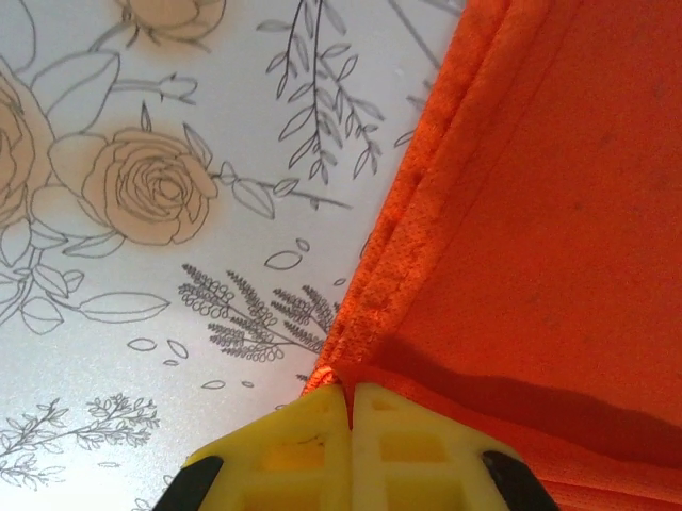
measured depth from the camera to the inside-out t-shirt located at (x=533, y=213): 109 millimetres
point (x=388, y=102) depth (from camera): 95 millimetres
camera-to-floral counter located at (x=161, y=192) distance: 94 millimetres
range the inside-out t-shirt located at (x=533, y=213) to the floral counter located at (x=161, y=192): 93 millimetres
